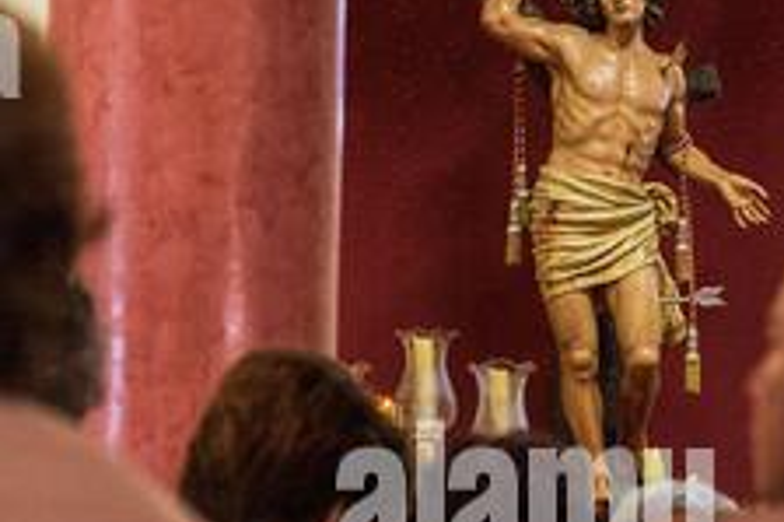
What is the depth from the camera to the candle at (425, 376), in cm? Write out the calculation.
Edge pixels: (425, 332), (426, 420)
Actual span parallel to the image plane ≈ 25.2 cm
Span in pixels = sqrt((426 - 425)^2 + (420 - 332)^2) = 88 px
Focal length ≈ 5660 px
Distance from the camera = focal length * actual span / span in pixels = 5660 * 25.2 / 88 = 1620.8 cm
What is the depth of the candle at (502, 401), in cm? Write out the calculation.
Edge pixels: (502, 364), (504, 436)
Actual span parallel to the image plane ≈ 20.9 cm
Span in pixels = sqrt((504 - 502)^2 + (436 - 364)^2) = 72 px
Distance from the camera = focal length * actual span / span in pixels = 5660 * 20.9 / 72 = 1643.0 cm
